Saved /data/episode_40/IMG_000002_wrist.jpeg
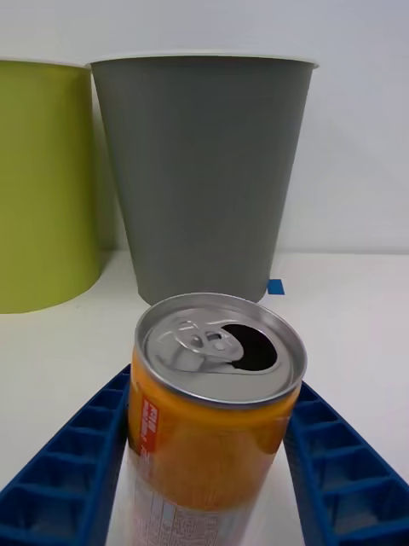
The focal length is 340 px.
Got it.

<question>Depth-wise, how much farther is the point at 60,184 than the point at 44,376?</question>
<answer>49 mm</answer>
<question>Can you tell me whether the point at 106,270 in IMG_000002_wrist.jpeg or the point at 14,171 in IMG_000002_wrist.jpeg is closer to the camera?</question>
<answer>the point at 14,171 in IMG_000002_wrist.jpeg</answer>
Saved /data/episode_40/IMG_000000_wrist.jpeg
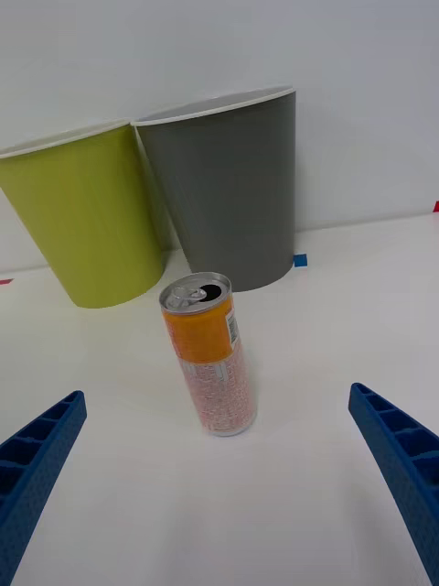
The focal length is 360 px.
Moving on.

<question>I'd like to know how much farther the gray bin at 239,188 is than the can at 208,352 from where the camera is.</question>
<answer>160 mm</answer>
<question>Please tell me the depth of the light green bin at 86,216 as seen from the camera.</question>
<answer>452 mm</answer>
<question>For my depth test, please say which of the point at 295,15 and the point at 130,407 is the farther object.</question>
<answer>the point at 295,15</answer>
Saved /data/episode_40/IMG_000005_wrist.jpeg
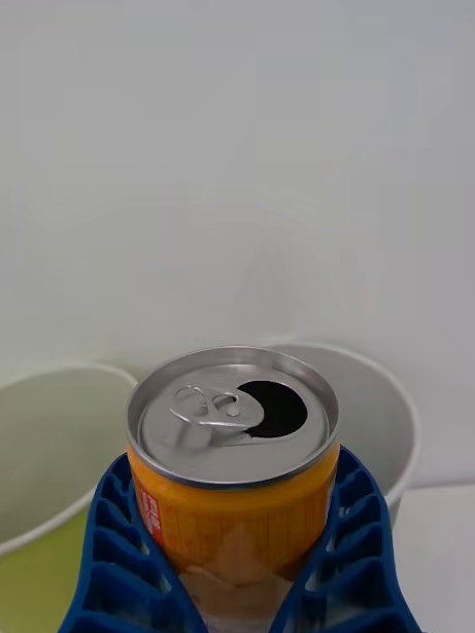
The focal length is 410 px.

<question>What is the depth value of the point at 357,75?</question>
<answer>297 mm</answer>
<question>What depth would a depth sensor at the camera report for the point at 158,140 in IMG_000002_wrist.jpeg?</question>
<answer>257 mm</answer>
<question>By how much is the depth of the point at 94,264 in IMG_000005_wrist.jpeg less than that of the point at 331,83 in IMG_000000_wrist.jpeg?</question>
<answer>137 mm</answer>
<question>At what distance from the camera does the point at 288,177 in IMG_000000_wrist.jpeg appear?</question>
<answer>443 mm</answer>
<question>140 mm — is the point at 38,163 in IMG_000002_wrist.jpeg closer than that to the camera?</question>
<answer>no</answer>
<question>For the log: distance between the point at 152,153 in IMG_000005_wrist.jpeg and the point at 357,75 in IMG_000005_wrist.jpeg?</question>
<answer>167 mm</answer>
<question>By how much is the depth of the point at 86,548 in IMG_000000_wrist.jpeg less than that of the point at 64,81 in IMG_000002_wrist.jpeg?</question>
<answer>38 mm</answer>
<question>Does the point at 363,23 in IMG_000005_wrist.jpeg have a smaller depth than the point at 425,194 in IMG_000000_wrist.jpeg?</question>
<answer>yes</answer>
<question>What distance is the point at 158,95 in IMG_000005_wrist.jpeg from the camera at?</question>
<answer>305 mm</answer>
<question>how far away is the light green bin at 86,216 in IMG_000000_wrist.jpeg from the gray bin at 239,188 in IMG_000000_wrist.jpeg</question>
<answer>195 mm</answer>
